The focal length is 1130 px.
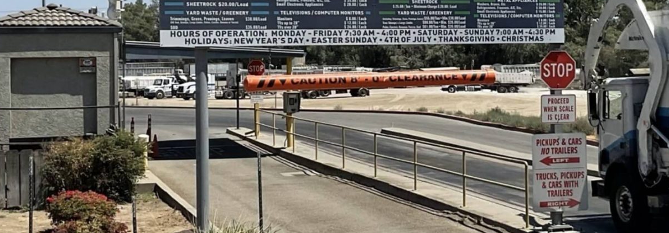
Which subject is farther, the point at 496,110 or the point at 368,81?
the point at 496,110

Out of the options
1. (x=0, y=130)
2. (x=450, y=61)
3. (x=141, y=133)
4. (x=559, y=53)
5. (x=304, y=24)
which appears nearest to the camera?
(x=559, y=53)

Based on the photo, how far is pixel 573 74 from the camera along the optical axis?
15.9m

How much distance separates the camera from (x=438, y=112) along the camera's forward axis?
52.5 metres

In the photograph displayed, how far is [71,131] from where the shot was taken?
2393 centimetres

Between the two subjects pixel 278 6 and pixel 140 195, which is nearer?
pixel 278 6

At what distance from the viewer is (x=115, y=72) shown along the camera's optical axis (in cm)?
2427

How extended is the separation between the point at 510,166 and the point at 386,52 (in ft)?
173

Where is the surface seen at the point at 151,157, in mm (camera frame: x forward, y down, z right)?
(32025, 1125, -5002)

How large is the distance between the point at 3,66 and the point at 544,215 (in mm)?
11585

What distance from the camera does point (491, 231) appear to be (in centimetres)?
1726

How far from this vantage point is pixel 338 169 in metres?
26.1

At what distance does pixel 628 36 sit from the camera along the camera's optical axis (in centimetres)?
1637

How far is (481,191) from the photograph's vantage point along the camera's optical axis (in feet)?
72.8

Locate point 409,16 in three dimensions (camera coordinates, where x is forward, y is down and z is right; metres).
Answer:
(19.93, -1.78, 1.33)

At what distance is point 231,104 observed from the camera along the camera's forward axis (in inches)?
2686

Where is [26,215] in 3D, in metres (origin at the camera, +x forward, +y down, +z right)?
(21.43, 1.81, -5.56)

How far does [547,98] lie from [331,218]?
505cm

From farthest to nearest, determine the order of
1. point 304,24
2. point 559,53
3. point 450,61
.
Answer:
point 450,61
point 304,24
point 559,53

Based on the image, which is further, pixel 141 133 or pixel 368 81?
pixel 141 133

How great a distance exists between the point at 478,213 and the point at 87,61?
31.5 ft

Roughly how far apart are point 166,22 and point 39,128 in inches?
288

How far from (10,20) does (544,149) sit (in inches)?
486
